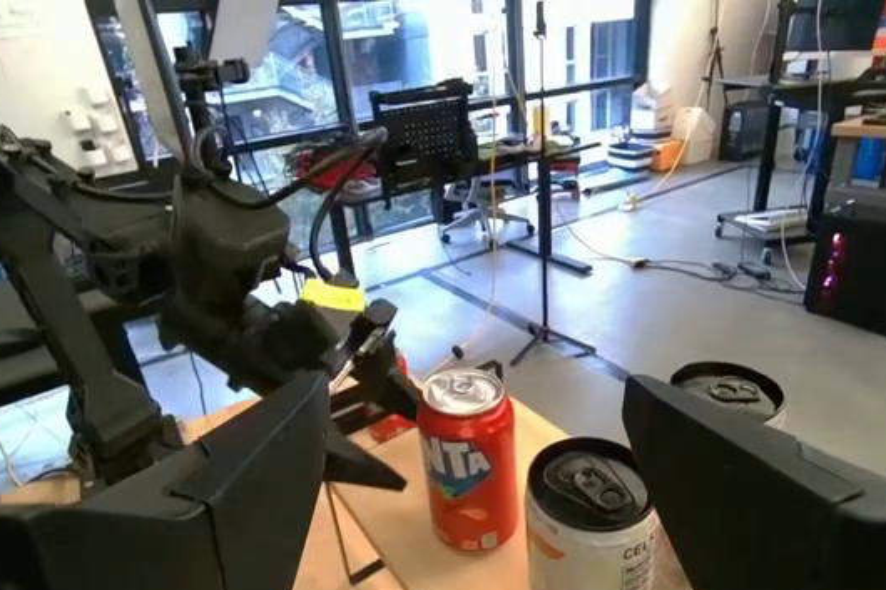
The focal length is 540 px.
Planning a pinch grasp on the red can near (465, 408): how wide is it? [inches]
2 inches.

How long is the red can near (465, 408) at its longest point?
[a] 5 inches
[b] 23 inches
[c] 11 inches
a

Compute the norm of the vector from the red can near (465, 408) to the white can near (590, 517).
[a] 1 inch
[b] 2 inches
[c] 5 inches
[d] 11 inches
c

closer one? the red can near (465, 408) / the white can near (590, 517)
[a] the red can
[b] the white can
b

